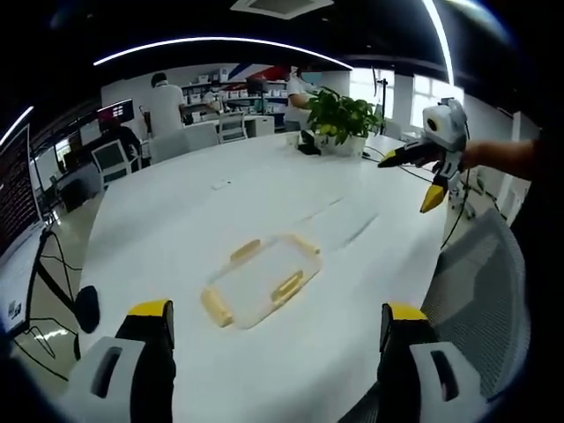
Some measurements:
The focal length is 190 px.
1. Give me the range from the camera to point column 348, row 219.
The depth at point column 348, row 219 is 0.407 m.
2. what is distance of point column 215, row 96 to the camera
The photo places point column 215, row 96 at a depth of 4.306 m.
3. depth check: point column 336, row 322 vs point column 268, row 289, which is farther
Of point column 336, row 322 and point column 268, row 289, the more distant from the viewpoint is point column 268, row 289.
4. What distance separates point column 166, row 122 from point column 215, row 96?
A string stretched from point column 166, row 122 to point column 215, row 96 would measure 3.309 m.
